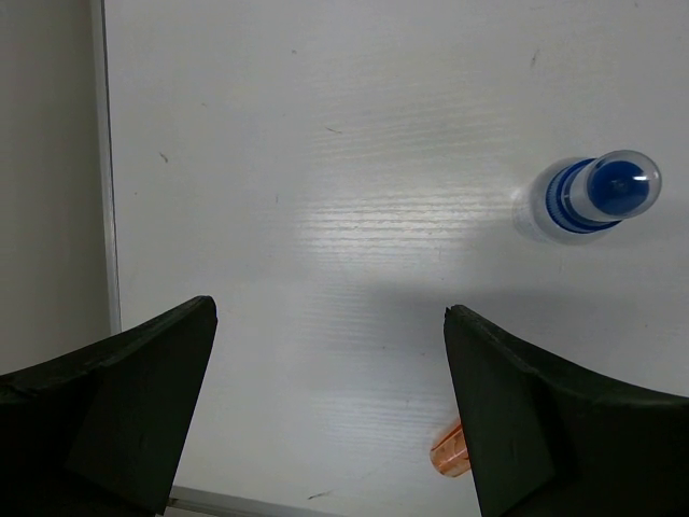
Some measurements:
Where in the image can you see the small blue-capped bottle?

[590, 196]

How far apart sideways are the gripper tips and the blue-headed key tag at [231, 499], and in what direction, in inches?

Blue-headed key tag not found

